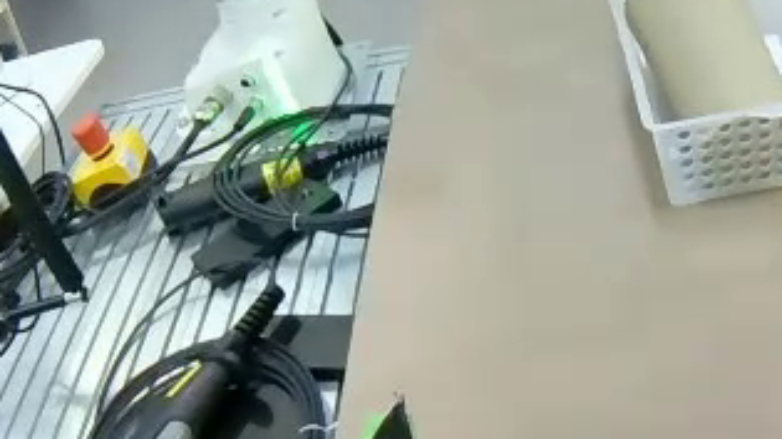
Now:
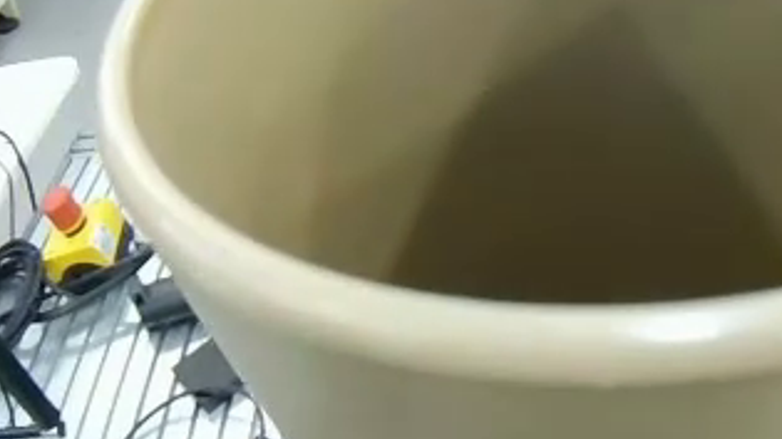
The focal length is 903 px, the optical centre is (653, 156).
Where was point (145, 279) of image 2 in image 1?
[167, 188]
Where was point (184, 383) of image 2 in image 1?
[202, 265]
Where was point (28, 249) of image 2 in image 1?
[59, 177]
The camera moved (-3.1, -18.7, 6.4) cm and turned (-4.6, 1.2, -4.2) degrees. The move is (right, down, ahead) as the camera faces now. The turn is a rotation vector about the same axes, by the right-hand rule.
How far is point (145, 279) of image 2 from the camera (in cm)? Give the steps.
Same point in image 1: (167, 188)
Lens distortion: too large to triangulate
Estimated depth ≈ 75.6 cm
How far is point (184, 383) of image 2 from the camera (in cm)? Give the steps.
Same point in image 1: (202, 265)
Lens distortion: too large to triangulate
Estimated depth ≈ 69.3 cm
